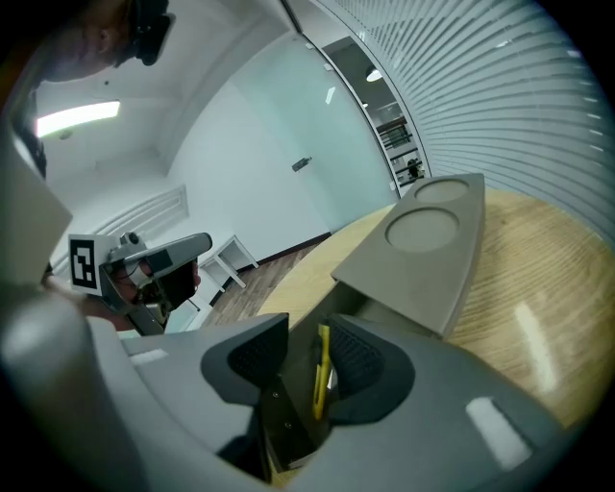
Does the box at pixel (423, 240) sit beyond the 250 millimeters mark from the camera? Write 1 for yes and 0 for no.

0

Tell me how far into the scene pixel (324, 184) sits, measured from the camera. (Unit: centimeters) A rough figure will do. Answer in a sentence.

From the viewpoint of this photo, pixel (324, 184) is 153 centimeters away.

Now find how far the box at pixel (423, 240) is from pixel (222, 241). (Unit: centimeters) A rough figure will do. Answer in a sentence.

The segment joining pixel (222, 241) and the box at pixel (423, 240) has a length of 284 centimeters.

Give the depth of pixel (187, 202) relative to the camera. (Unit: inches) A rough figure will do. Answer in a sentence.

The z-distance from the camera to pixel (187, 202) is 84 inches.

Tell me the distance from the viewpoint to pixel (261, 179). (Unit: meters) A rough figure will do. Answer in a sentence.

Measured from the camera, pixel (261, 179) is 1.66 meters away.

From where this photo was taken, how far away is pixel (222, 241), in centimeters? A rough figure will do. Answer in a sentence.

The z-distance from the camera to pixel (222, 241) is 241 centimeters.

